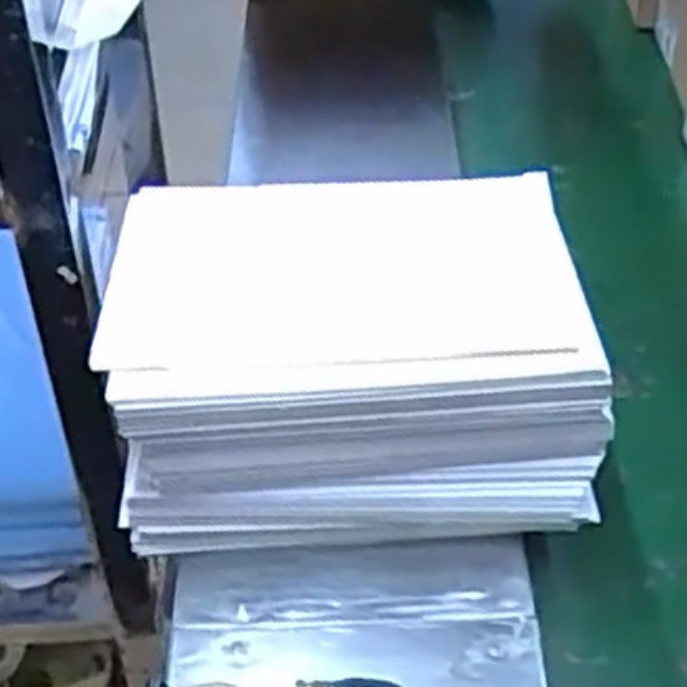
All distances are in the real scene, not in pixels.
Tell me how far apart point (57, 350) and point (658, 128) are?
0.78 metres

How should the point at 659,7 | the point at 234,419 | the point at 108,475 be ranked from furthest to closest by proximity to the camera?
the point at 659,7
the point at 108,475
the point at 234,419

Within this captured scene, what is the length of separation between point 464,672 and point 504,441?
0.475 ft

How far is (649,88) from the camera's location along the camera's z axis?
52.12 inches

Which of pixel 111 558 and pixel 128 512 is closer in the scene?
pixel 128 512

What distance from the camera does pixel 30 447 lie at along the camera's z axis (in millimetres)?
969

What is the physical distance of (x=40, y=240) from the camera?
720mm

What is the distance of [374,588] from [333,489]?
0.07 metres

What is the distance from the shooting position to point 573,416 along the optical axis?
2.280ft

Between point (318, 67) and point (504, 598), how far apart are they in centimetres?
91.4

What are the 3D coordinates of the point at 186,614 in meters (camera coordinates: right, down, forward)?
(-0.103, 0.177, 0.723)

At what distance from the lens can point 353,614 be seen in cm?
71.3

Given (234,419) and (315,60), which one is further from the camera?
(315,60)

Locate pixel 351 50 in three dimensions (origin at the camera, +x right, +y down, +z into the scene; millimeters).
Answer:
(10, -369, 1421)

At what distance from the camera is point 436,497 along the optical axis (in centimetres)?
72.6

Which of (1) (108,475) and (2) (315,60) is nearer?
(1) (108,475)

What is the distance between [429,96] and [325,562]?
71.8cm

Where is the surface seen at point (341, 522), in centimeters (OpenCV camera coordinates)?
(-0.1, 11.9, 73.9)

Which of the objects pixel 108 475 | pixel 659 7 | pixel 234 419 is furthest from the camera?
pixel 659 7

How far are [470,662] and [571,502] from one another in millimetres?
128

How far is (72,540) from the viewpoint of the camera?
0.97 metres

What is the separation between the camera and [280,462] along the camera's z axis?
0.71 m

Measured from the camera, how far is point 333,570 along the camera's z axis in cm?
73.9
